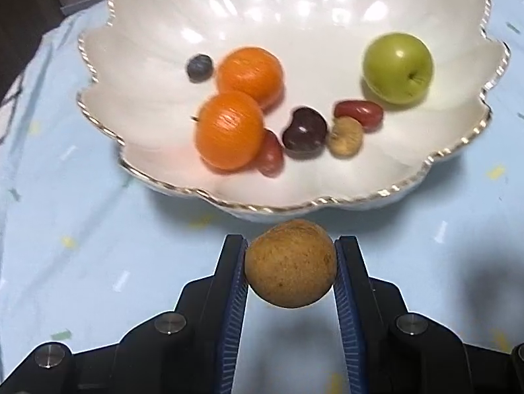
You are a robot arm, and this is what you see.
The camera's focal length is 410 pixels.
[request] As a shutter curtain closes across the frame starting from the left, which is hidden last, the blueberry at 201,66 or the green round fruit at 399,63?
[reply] the green round fruit
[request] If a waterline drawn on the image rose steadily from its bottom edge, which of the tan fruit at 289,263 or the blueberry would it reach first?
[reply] the tan fruit
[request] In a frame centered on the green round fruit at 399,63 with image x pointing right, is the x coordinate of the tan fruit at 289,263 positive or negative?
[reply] negative
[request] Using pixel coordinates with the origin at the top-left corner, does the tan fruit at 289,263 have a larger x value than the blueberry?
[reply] yes
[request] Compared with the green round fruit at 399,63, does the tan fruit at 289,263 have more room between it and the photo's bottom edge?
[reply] no
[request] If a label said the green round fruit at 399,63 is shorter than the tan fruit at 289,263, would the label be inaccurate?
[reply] yes
